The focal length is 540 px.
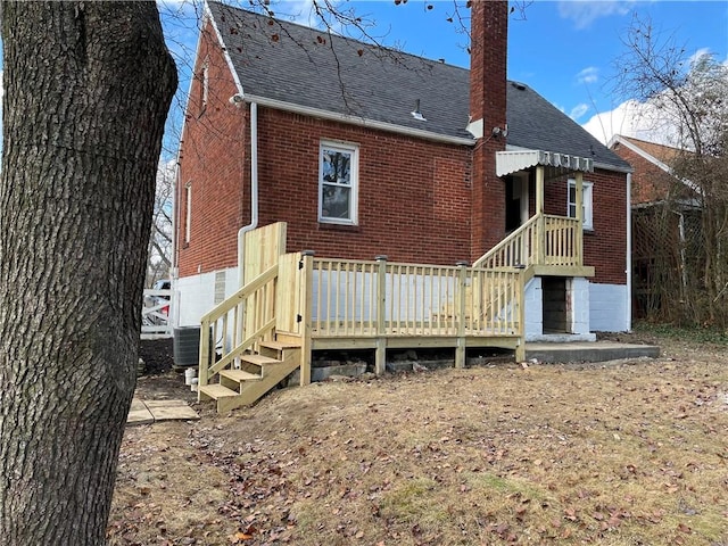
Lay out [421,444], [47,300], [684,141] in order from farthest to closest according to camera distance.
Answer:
[684,141], [421,444], [47,300]

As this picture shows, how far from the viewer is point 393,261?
33.8ft

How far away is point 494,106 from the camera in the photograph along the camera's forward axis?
36.3 ft

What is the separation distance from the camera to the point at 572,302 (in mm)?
10812

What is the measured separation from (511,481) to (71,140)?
11.2ft

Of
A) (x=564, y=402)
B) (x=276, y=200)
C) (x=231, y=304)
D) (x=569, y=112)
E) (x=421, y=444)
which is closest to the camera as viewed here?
(x=421, y=444)

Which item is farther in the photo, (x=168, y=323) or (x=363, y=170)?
(x=168, y=323)

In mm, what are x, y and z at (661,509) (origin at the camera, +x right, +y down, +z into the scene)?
(1889, 1499, 3398)

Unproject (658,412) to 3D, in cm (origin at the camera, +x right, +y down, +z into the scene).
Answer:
(307, 145, 558)

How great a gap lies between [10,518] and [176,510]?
1.92 meters

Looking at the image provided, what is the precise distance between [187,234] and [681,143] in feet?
42.0

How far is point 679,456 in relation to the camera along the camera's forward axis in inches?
168

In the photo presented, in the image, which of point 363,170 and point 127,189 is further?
point 363,170

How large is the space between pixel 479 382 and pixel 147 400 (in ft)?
14.6

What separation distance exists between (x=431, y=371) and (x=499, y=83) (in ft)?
21.5

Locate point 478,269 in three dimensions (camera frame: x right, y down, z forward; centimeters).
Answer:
(176, -6, 825)

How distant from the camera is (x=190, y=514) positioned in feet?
12.7

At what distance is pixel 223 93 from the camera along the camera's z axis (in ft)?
34.1

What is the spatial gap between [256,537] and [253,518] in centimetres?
31

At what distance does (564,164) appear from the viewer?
10.4m

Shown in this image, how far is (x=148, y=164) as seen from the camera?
7.72ft

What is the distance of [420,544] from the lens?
322 centimetres

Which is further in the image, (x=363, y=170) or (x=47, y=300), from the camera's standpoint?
(x=363, y=170)
